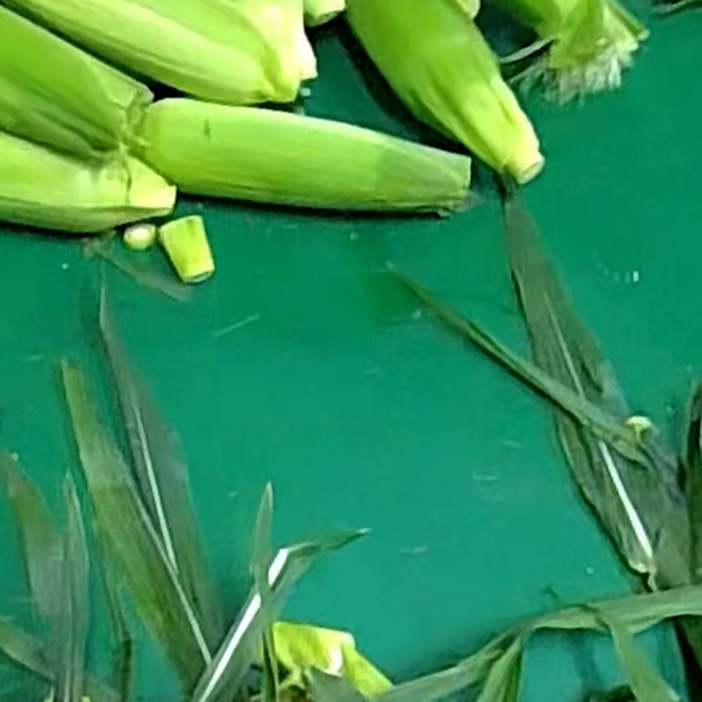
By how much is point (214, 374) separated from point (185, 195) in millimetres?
117

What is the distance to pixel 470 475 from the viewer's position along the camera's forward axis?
0.573m

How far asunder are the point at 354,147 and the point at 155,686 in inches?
13.00

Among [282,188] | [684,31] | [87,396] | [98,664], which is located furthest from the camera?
[684,31]

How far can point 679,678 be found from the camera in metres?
0.520

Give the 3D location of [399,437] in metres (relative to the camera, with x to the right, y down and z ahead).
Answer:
(0.026, 0.051, 0.580)

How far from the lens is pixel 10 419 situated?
1.766ft

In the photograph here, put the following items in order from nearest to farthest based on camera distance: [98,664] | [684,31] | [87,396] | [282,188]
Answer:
[98,664] < [87,396] < [282,188] < [684,31]

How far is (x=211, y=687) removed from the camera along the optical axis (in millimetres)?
452

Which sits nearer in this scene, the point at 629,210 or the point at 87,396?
the point at 87,396

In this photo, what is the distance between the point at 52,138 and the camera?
0.555 metres

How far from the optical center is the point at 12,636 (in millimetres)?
466

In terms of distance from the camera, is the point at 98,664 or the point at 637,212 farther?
the point at 637,212

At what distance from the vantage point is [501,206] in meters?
0.654

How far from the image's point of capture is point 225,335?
1.940ft

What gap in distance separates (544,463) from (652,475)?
0.059 metres

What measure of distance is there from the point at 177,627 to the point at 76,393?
150mm

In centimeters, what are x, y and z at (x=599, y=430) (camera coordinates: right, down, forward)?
(13.9, 4.7, 58.7)

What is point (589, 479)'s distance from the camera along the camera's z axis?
57.2 centimetres

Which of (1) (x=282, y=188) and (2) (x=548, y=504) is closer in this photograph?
(2) (x=548, y=504)

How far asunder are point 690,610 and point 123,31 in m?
0.434

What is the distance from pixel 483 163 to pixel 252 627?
0.328m

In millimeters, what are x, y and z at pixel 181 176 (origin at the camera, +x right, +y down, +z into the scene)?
(-103, -104, 606)
